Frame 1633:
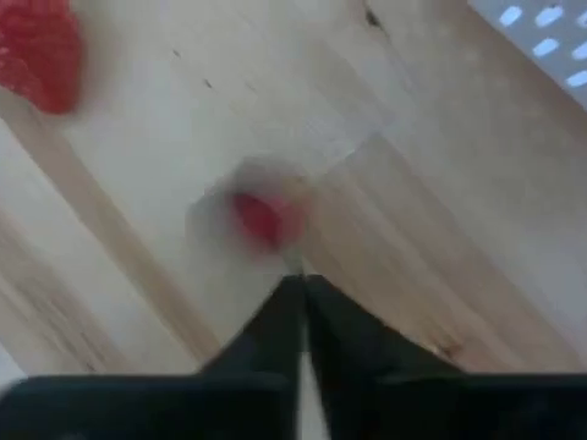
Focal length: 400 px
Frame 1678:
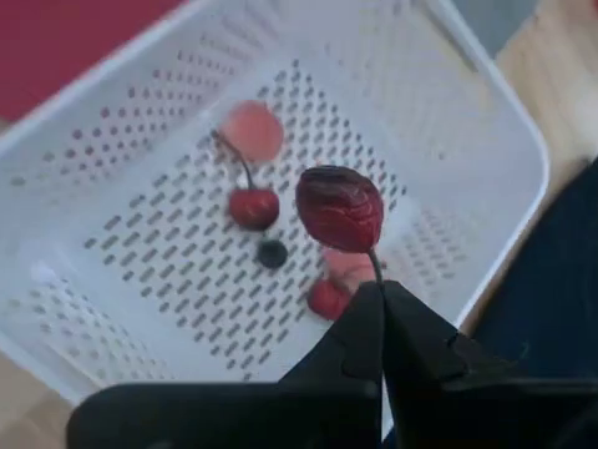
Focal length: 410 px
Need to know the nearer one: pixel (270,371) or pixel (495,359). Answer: Pixel (495,359).
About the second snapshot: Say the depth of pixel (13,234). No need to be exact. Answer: 7 inches.
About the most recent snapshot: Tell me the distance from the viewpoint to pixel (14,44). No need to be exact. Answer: 7 inches.
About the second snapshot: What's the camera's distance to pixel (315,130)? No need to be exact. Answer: 9 inches.
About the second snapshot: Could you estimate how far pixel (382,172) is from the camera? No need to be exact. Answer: 10 inches.
